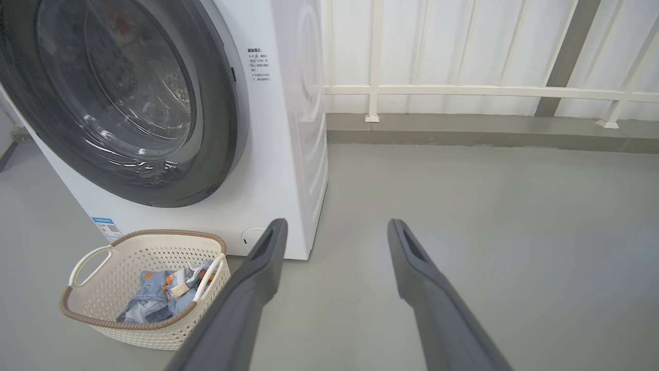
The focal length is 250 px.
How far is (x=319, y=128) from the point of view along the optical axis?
2.306 feet

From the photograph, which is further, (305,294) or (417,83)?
(417,83)

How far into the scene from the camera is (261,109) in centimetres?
41.7

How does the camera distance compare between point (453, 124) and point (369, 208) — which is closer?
point (369, 208)

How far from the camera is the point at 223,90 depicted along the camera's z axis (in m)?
0.355

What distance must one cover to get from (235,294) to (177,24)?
0.389 m

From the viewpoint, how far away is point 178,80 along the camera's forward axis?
438 millimetres

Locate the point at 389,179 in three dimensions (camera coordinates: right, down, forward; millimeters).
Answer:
(223, -17, 935)

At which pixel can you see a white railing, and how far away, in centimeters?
(464, 91), 105.7 centimeters

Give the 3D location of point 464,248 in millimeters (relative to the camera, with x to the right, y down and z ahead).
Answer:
(342, 164, 634)

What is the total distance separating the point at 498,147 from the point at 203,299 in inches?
48.18

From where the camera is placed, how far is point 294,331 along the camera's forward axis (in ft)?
1.609

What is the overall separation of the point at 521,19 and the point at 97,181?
1.414 meters

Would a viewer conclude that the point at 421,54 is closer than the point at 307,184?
No

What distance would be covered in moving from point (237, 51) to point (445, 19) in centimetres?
94.9

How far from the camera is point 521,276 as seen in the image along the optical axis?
55.3cm

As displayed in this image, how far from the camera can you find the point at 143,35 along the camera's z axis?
0.398 metres

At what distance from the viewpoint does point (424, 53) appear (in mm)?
1047
